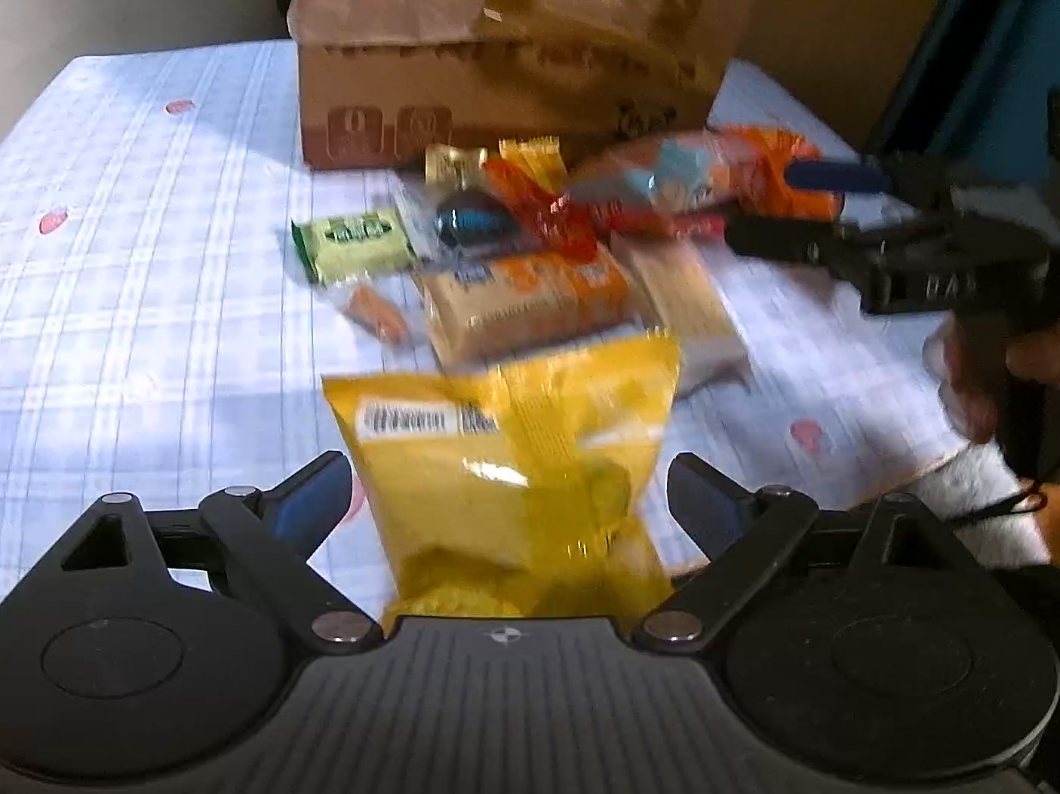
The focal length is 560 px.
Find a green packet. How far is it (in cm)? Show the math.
Location: (354, 247)
Edges: (298, 260), (409, 239)
Apparent size = sqrt((409 - 298)^2 + (260 - 239)^2) = 113 px
Physical size: about 6.2 cm
Distance from the camera = focal length * physical size / apparent size = 560 * 6.2 / 113 = 30.7 cm
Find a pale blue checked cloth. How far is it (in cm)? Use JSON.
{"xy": [105, 240], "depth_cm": 29.0}
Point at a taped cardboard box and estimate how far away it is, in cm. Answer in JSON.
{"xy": [520, 6], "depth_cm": 28.8}
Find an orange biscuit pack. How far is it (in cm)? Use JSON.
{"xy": [527, 300], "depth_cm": 27.3}
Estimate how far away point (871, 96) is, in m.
0.655
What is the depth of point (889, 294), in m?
0.148
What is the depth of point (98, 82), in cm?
42.1
